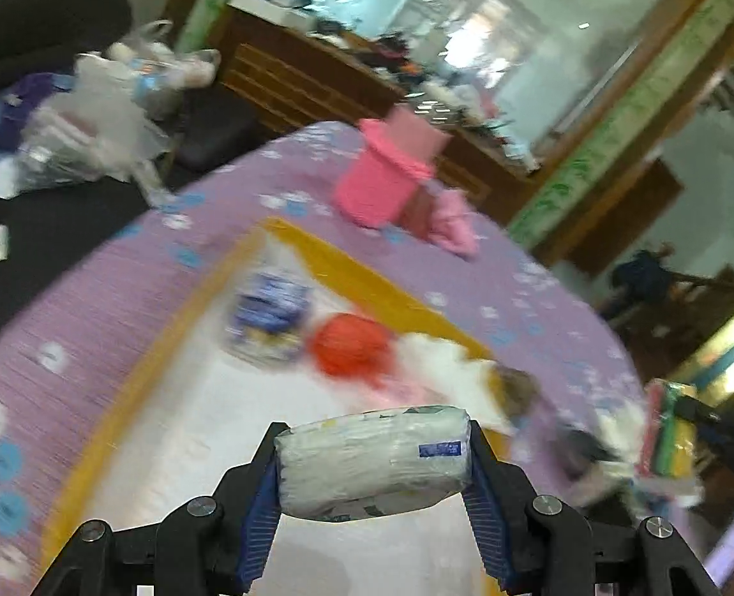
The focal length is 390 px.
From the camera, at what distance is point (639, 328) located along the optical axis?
10.442ft

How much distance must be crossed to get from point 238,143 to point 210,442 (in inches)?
42.73

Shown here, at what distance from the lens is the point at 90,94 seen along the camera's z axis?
602 millimetres

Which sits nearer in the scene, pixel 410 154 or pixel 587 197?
pixel 410 154

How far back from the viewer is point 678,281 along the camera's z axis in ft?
8.607

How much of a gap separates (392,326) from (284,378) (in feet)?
0.405

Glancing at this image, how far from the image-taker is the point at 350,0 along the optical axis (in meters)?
1.134

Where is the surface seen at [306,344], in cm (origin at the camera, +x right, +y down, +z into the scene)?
(-4.2, 3.2, 27.1)

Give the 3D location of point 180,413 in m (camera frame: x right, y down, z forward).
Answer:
(-0.103, 0.062, 0.194)

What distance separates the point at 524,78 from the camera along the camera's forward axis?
3.858ft

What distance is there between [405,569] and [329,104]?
1.221 meters

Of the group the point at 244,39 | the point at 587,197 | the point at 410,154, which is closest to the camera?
the point at 410,154

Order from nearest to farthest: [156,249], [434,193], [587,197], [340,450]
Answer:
1. [340,450]
2. [156,249]
3. [434,193]
4. [587,197]

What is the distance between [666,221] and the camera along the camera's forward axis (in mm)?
4029

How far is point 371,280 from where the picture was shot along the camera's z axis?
329 millimetres

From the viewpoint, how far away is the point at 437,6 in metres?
1.092

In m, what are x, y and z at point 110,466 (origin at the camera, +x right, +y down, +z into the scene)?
(-0.123, 0.077, 0.146)

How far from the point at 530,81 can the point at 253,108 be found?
0.967 meters

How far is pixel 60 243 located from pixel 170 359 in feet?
1.992

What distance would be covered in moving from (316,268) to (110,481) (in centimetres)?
22.5

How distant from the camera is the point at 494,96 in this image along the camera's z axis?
1.240 metres

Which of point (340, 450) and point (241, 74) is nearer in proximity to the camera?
point (340, 450)

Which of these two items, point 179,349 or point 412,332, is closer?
point 179,349
